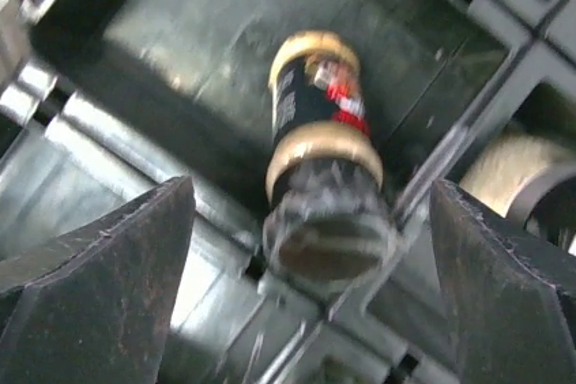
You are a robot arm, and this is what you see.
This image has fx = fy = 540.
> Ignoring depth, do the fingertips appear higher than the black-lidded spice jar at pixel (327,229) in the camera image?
Yes.
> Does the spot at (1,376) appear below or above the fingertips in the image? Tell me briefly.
In the image, the spot at (1,376) is below the fingertips.
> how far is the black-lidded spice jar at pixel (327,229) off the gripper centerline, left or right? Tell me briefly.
Around 5 mm to the right.
